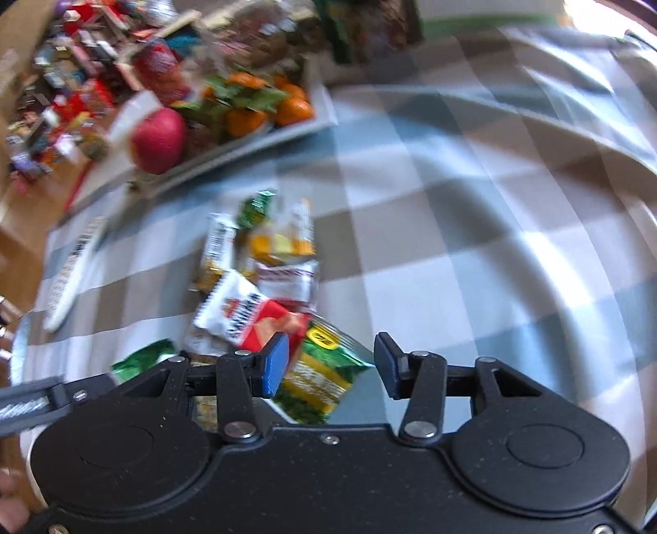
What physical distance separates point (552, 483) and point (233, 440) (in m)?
0.063

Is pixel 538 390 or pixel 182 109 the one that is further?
pixel 182 109

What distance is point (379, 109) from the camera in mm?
311

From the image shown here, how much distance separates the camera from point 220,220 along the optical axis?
262 millimetres

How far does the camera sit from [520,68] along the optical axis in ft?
0.845

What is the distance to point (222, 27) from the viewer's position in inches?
17.14

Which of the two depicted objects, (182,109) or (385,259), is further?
(182,109)

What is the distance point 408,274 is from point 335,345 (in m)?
0.074

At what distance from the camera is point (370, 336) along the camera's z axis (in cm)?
20.1

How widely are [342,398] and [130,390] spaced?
14.3cm

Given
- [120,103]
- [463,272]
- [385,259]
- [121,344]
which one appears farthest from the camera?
[120,103]

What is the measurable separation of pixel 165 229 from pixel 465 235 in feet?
1.023

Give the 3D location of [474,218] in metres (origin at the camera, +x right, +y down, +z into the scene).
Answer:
(0.110, -0.039, 0.216)

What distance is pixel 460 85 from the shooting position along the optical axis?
0.286 meters

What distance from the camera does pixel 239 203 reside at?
0.297 m

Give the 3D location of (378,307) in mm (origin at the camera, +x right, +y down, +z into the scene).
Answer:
(32, 27, 209)

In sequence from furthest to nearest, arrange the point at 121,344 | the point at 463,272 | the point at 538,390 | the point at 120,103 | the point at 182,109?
1. the point at 120,103
2. the point at 182,109
3. the point at 121,344
4. the point at 463,272
5. the point at 538,390

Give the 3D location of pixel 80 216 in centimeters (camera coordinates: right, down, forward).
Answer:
(-47.6, -9.9, 42.9)

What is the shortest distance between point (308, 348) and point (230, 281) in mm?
81

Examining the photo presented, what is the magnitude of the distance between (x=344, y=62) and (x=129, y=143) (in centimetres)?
31.7

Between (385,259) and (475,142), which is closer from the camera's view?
(385,259)

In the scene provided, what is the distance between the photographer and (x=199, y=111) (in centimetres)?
29.9

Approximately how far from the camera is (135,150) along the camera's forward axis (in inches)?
10.70
